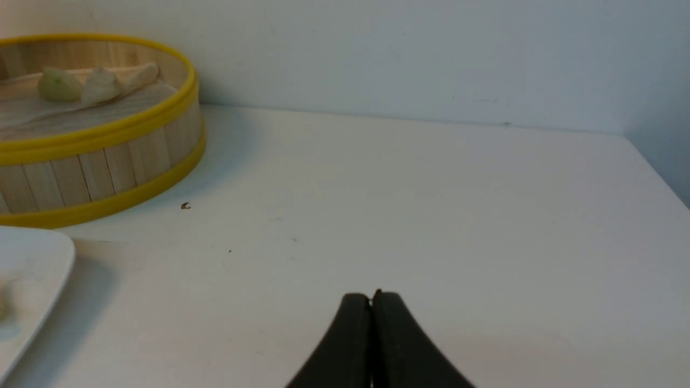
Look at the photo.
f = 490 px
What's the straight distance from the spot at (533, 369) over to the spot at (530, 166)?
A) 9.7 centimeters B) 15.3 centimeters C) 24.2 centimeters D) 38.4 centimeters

C

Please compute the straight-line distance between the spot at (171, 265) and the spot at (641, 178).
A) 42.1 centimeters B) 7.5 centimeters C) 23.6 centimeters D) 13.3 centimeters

A

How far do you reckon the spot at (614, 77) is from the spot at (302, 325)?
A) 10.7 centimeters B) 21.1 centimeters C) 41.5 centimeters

C

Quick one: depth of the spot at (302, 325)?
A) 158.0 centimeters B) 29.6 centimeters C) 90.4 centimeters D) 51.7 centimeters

B

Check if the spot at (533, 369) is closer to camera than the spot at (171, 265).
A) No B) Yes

B

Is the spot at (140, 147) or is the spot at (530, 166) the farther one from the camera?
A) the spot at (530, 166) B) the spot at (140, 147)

A

